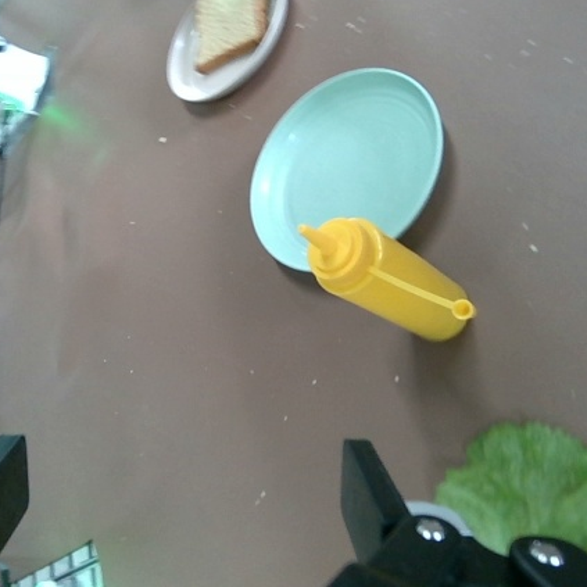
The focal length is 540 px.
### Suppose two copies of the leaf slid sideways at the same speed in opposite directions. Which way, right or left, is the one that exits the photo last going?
Left

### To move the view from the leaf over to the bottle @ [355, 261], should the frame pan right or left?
Left

